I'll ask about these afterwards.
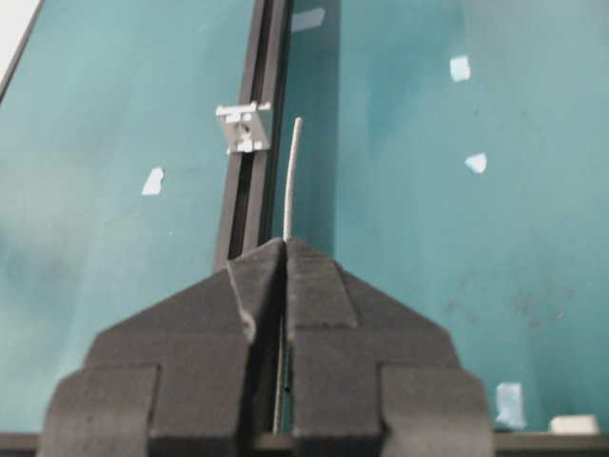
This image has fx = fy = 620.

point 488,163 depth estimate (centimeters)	31.4
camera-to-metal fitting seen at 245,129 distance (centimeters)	29.0
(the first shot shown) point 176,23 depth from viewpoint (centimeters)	43.0
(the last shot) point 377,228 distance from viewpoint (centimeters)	30.6
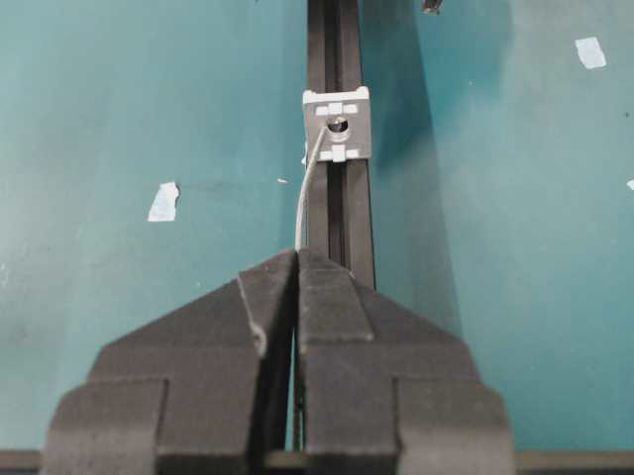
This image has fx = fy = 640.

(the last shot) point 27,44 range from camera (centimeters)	30.1
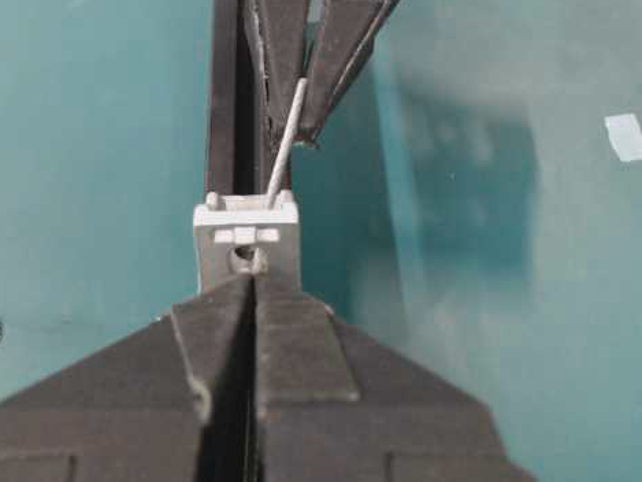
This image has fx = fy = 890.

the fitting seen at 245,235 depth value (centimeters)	17.3
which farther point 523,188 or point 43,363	point 523,188
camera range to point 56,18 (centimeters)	28.8
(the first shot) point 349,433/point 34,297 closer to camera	point 349,433
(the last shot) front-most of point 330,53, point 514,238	point 330,53
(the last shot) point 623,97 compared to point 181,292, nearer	point 181,292
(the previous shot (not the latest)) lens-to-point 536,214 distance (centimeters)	23.1
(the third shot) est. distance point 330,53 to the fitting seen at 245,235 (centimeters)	4.0
